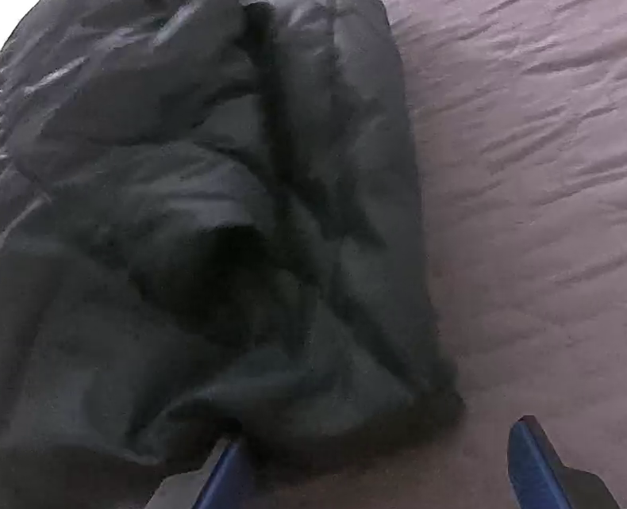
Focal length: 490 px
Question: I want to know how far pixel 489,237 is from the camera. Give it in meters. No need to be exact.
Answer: 0.19

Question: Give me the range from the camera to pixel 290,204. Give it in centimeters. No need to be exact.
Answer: 16

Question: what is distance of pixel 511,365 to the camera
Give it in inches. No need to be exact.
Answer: 6

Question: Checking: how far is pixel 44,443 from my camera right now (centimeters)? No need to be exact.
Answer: 12

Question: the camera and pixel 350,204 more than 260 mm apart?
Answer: no

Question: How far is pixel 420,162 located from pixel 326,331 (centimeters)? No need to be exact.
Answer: 11

